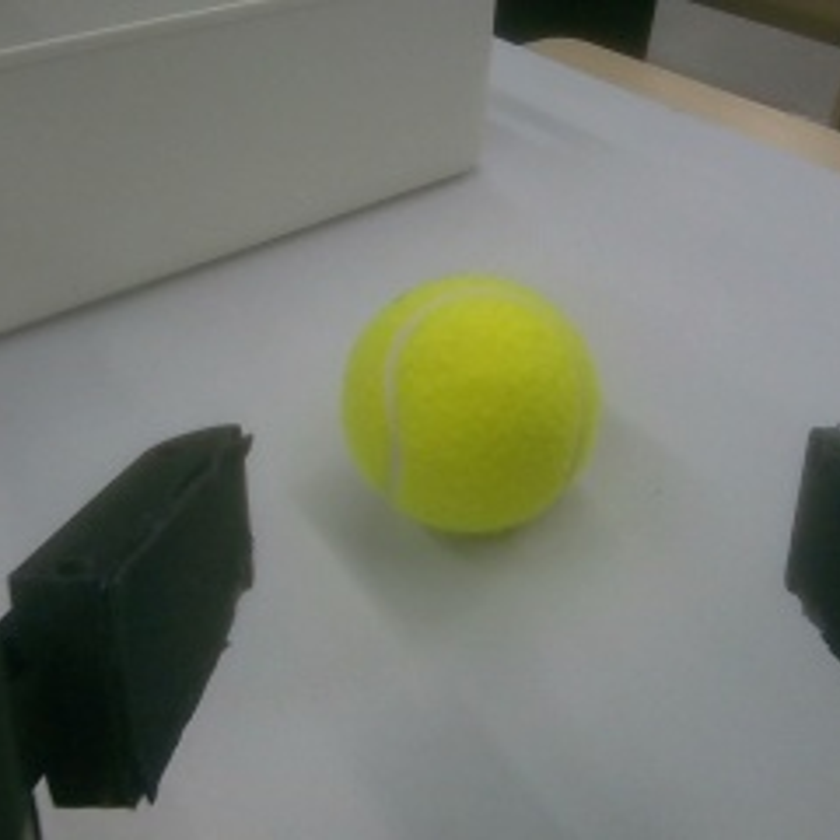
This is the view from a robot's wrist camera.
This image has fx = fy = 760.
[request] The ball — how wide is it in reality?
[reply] 64 millimeters.
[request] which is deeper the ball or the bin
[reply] The bin.
